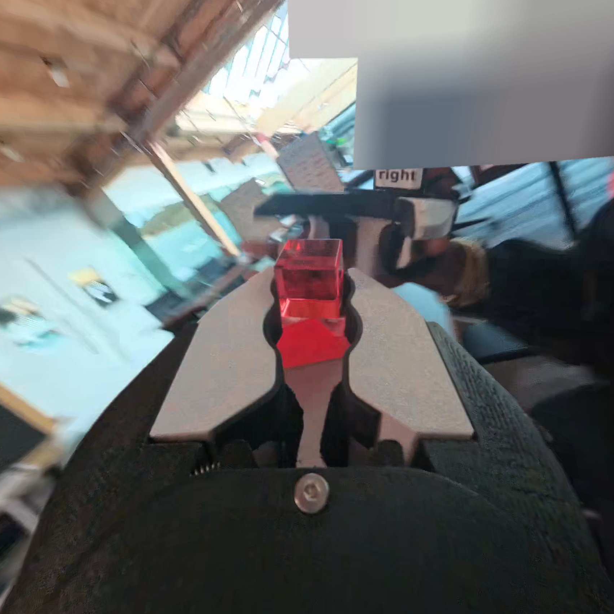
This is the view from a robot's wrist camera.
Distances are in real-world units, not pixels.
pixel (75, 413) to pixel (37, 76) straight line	4.02m.
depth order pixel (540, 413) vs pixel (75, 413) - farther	Pixel (75, 413).
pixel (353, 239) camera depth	0.21m.
